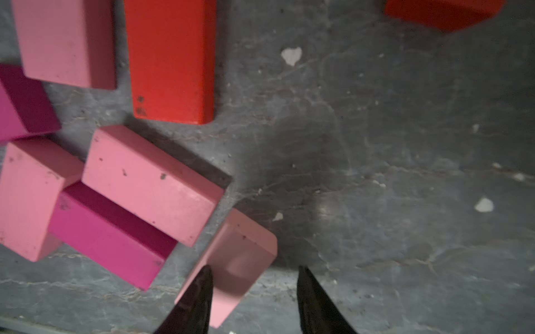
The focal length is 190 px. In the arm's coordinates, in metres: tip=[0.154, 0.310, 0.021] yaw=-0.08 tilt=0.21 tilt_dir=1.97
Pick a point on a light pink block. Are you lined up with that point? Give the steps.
Light pink block: pixel (243, 254)
Spot straight below the gripper: (259, 270)
Offset right in the image ≈ -0.009 m
Offset up in the image ≈ 0.009 m
Image right, in the arm's axes = (cos(yaw), sin(yaw)) = (cos(-0.08), sin(-0.08)) = (0.997, -0.080)
Image up, in the arm's axes = (-sin(yaw), cos(yaw)) = (0.080, 0.997)
Move = offset right × image right + offset up × image up = -0.009 × (0.997, -0.080) + 0.009 × (0.080, 0.997) = (-0.008, 0.010) m
New position = tip + move = (0.154, 0.310) + (-0.008, 0.010) = (0.146, 0.320) m
Distance to move = √((-0.008)² + 0.010²) = 0.013 m
Lined up (within 0.02 m)? 0.013 < 0.02, so yes
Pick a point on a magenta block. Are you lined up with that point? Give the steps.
Magenta block: pixel (110, 237)
Spot straight below the gripper: (259, 270)
Offset right in the image ≈ -0.080 m
Offset up in the image ≈ 0.014 m
Image right, in the arm's axes = (cos(yaw), sin(yaw)) = (cos(-0.08), sin(-0.08)) = (0.997, -0.080)
Image up, in the arm's axes = (-sin(yaw), cos(yaw)) = (0.080, 0.997)
Move = offset right × image right + offset up × image up = -0.080 × (0.997, -0.080) + 0.014 × (0.080, 0.997) = (-0.079, 0.020) m
New position = tip + move = (0.154, 0.310) + (-0.079, 0.020) = (0.075, 0.330) m
Distance to move = √((-0.079)² + 0.020²) = 0.081 m
Lined up (within 0.02 m)? 0.081 ≥ 0.02, so no
